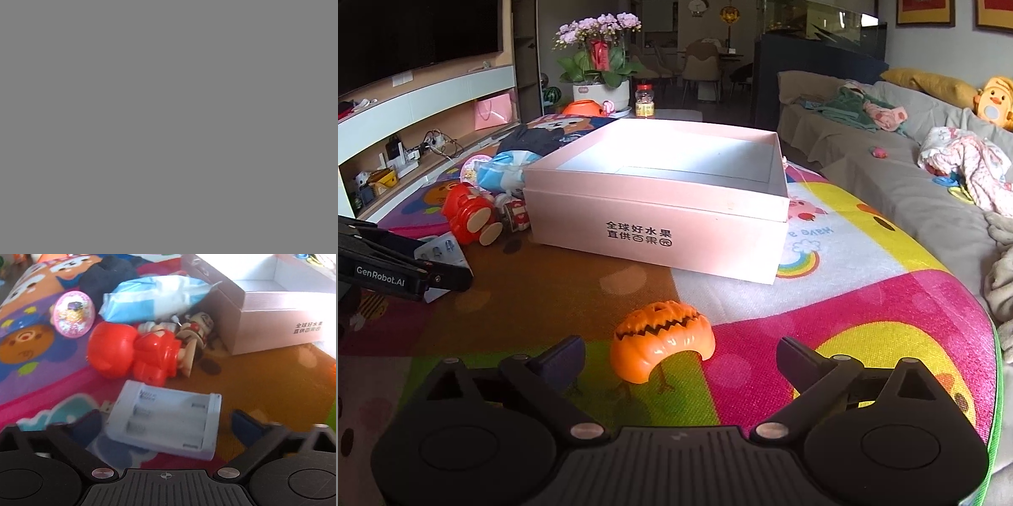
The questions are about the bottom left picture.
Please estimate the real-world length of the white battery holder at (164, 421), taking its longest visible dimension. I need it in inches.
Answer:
2.9in.
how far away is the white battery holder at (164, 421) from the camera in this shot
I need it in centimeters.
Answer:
13.7cm.
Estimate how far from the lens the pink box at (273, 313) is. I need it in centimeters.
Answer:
17.6cm.
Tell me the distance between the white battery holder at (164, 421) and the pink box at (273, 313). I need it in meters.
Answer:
0.136m.
